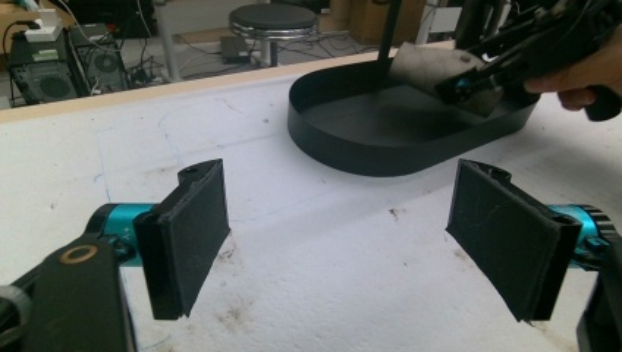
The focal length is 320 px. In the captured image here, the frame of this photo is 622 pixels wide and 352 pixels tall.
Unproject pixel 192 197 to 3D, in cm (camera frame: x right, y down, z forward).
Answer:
(-2.9, 0.5, 7.9)

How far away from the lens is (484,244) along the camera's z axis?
3.42 inches

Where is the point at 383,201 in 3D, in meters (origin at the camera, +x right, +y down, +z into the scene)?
(0.055, 0.019, 0.244)

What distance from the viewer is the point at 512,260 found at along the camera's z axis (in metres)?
0.076

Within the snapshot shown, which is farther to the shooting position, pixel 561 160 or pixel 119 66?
pixel 119 66

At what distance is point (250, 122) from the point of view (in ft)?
1.058

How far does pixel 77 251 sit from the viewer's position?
0.062m

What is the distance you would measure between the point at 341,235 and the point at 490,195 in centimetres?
13.7

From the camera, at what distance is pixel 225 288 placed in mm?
178

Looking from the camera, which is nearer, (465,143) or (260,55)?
(465,143)

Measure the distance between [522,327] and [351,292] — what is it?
94 mm

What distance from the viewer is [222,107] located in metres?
0.342

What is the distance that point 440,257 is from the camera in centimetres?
20.6

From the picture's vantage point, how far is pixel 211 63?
80.55 inches

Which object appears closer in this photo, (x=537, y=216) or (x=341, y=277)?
(x=537, y=216)

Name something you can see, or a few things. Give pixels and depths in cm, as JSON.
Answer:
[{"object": "tray", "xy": [367, 147], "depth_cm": 24.9}]

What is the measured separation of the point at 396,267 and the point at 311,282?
0.054 metres

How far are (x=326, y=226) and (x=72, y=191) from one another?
18.5cm
